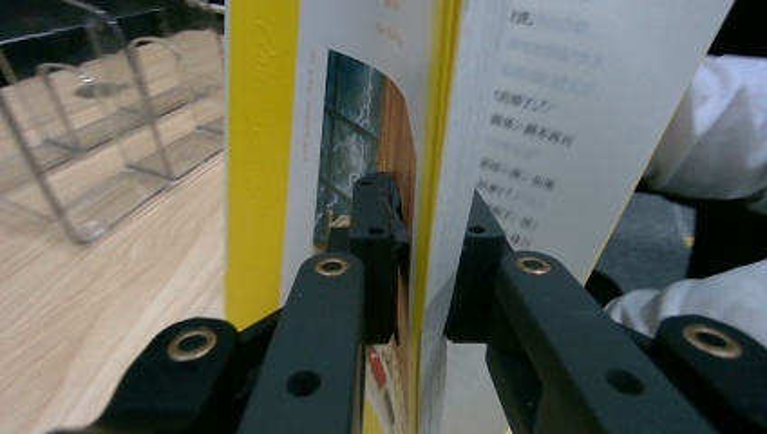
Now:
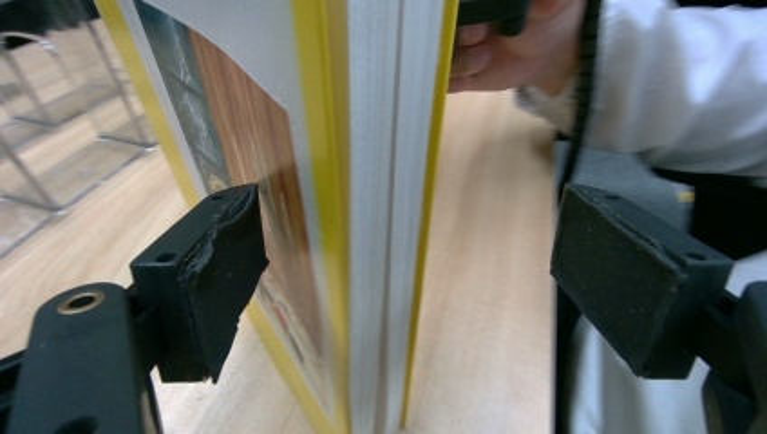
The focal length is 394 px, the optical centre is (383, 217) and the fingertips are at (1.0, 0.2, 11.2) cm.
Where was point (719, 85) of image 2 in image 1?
[714, 122]
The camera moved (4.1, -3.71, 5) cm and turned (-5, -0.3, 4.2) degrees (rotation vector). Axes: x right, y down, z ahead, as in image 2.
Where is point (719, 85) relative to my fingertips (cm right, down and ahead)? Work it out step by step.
Same point in image 1: (714, 122)
Lens distortion: small
Corrected for the turn = (714, 122) rotated by (5, 0.3, -4.2) degrees = (718, 59)
Parallax in y = 59 - 85 = -26 px
Pixels from centre = 59 - 217 = -158 px
Depth = (focal length * move down - pixels from centre * move ahead) / parallax = (394 * (-3.71) - (-158) * 5) / (-26) = (-1461.74 - (-790)) / (-26) = -671.74 / (-26) = 25.8 cm
Right of the camera ≈ 22.2 cm
Down from the camera ≈ -8.7 cm
Offset = (right, down, depth) - fingertips = (22.2, -8.7, 25.8) - (1.0, 0.2, 11.2) = (21.2, -8.9, 14.6) cm
If I closed now, would that point be between the fingertips? no
